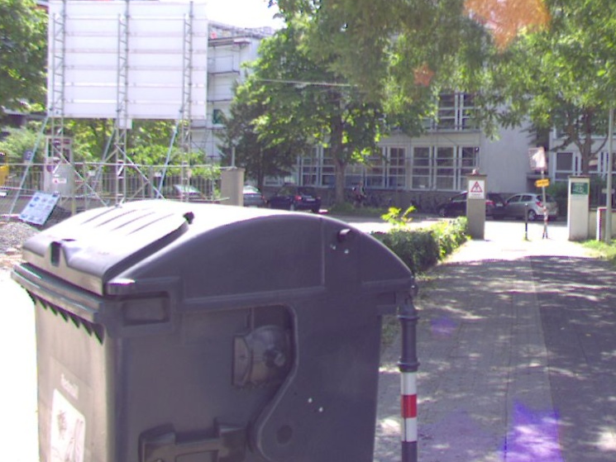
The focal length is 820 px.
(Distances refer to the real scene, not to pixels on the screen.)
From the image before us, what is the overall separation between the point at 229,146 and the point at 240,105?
133 inches

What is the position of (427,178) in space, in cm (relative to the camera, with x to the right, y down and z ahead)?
(791, -334, 5318)

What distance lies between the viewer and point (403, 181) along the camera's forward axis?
177 ft

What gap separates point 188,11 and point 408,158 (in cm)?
3041

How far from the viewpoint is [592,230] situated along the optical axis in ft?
76.3

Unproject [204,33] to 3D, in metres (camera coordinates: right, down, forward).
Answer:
(-3.04, -5.81, 25.29)

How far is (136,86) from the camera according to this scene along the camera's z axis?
1018 inches

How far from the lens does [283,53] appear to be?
42855 mm

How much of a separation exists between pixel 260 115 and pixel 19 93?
2014cm

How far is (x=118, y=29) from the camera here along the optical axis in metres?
25.7

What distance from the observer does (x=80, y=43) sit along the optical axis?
26.2 metres

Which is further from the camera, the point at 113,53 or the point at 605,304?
the point at 113,53

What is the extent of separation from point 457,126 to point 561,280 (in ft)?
132

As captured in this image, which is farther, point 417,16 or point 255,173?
point 255,173

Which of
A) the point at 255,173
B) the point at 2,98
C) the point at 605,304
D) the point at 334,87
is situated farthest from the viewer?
the point at 255,173

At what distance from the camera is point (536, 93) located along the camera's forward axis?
18248 mm

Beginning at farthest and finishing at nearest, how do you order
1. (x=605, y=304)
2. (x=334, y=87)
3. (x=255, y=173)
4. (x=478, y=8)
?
(x=255, y=173) → (x=334, y=87) → (x=478, y=8) → (x=605, y=304)

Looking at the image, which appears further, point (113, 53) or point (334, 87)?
point (334, 87)

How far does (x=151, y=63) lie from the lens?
1013 inches

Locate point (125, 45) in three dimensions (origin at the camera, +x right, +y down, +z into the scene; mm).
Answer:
(-5449, -5497, 25871)

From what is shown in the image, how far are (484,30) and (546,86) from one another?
8.30 meters

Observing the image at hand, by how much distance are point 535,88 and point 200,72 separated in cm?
1140

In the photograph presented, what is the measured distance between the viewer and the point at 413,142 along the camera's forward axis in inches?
2110
